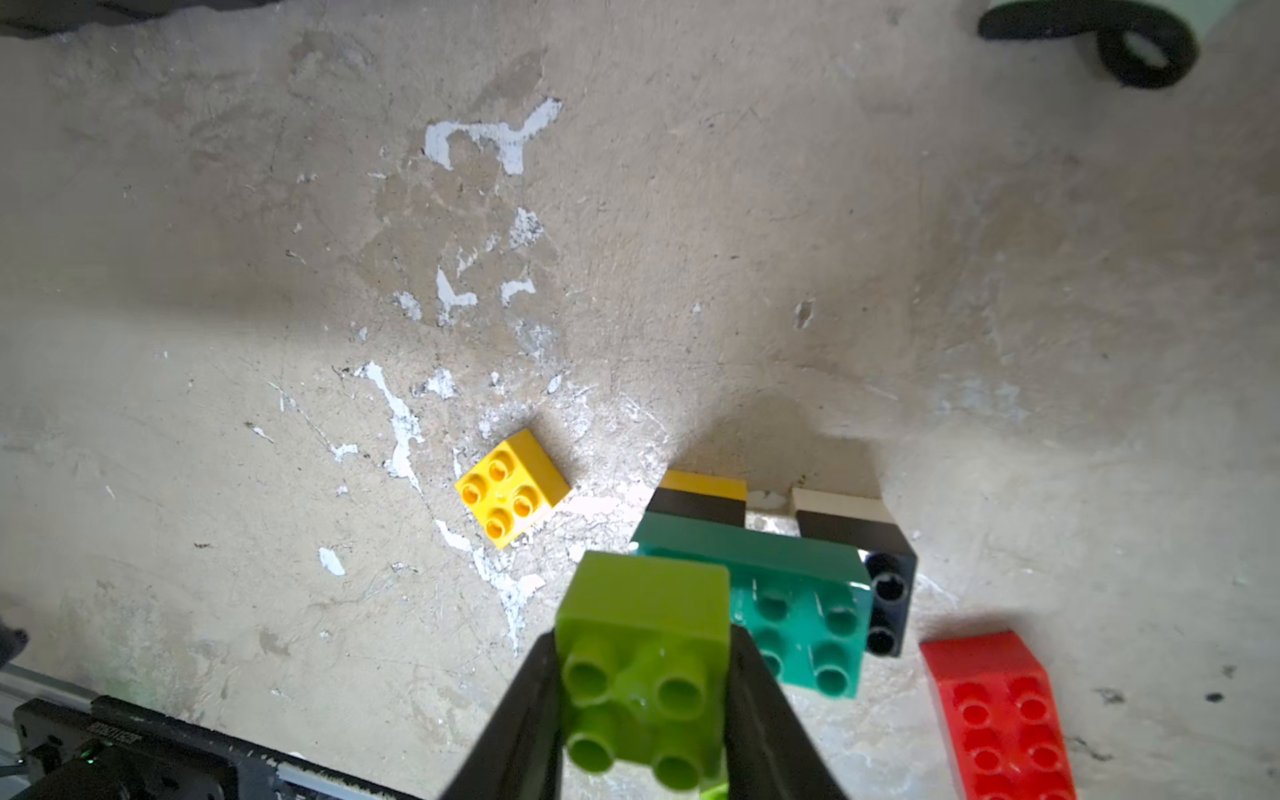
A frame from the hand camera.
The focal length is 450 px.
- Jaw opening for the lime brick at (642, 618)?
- 1.2 in or so.
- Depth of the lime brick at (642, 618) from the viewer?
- It's about 3.2 in away.
